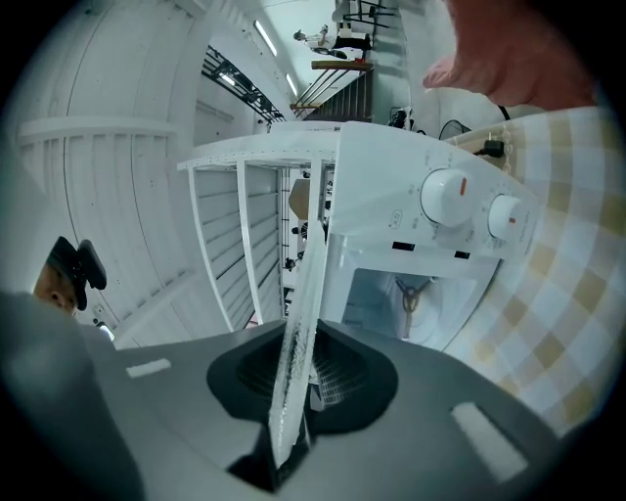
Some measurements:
The distance between the lens and pixel (193, 163) is 69cm.
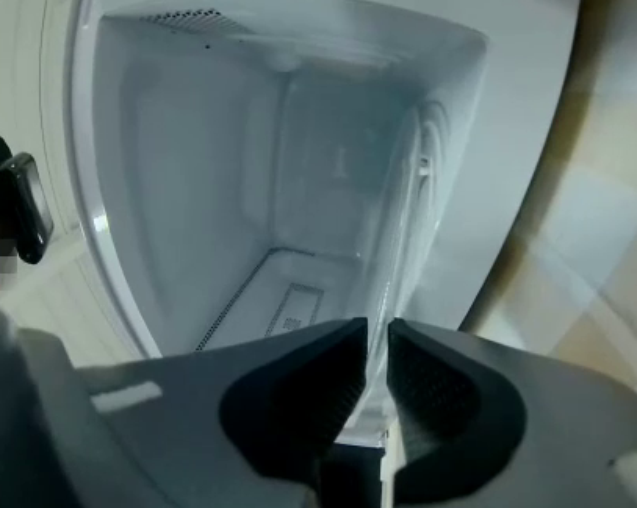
The distance between the lens and pixel (194, 149) is 20cm.
